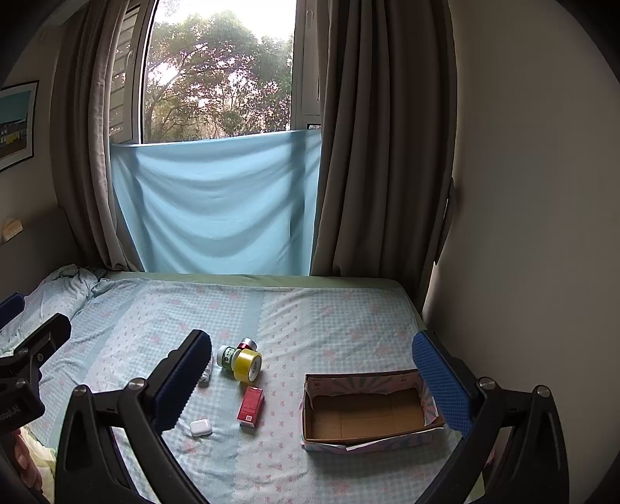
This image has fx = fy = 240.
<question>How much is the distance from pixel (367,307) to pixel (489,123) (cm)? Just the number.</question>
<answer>81.5</answer>
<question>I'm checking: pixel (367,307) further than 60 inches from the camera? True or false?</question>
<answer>False.</answer>
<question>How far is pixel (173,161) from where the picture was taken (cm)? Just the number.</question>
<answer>99.5</answer>
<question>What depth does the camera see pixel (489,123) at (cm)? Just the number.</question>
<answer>51.0</answer>
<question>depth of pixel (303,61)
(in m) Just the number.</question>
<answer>0.780</answer>
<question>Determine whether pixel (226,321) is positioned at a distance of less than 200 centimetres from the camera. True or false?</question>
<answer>True.</answer>
